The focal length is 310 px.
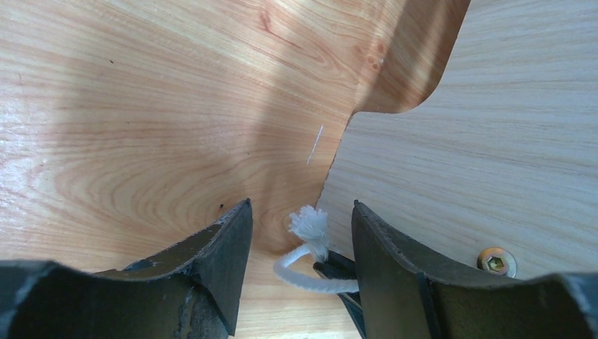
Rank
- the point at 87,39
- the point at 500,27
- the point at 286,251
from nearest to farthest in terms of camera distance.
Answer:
1. the point at 87,39
2. the point at 500,27
3. the point at 286,251

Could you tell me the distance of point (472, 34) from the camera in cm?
13.5

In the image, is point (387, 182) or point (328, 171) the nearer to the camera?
point (387, 182)

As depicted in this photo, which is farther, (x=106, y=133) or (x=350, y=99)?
(x=350, y=99)

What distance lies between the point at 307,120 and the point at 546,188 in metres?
0.11

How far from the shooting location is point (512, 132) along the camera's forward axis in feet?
0.35

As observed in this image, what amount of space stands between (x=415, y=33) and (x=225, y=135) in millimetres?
145

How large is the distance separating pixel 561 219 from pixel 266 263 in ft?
0.42

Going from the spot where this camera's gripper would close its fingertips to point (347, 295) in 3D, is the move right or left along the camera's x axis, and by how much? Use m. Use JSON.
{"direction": "right", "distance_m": 0.022}

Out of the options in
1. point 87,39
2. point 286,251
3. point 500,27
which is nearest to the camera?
point 87,39

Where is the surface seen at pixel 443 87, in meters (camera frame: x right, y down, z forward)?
(0.062, -0.038, 0.135)

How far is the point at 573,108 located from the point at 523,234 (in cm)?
4.5

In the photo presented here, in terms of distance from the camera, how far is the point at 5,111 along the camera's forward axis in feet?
0.31

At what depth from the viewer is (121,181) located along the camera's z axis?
0.12 metres

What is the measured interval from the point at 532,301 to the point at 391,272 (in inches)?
1.90

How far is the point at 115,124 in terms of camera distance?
11.3 cm

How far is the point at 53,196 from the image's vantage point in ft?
0.35

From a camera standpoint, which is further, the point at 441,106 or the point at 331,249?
the point at 331,249

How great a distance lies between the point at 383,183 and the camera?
143 mm

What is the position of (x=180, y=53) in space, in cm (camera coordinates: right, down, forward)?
(-5.0, -4.8, 12.1)

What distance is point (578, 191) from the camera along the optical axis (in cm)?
9.0

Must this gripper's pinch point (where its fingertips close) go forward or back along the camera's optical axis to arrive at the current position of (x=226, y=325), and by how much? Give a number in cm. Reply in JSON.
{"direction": "back", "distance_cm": 4.8}

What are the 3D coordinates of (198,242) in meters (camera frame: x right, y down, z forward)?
(-0.032, 0.021, 0.092)

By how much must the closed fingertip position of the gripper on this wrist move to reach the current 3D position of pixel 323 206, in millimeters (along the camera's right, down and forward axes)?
(12, 1, 18)

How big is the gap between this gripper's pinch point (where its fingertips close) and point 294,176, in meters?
0.02

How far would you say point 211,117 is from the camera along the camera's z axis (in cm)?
13.3

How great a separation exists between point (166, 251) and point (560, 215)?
0.12m
